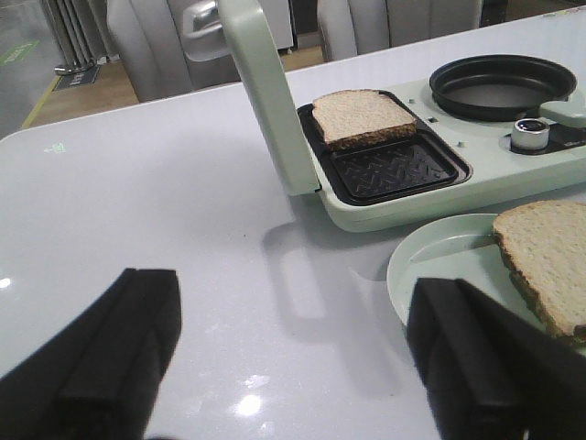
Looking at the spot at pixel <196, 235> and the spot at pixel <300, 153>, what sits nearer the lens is the spot at pixel <300, 153>.
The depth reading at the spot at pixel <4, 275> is 50.6 cm.
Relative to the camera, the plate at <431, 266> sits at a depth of 42.1 cm.
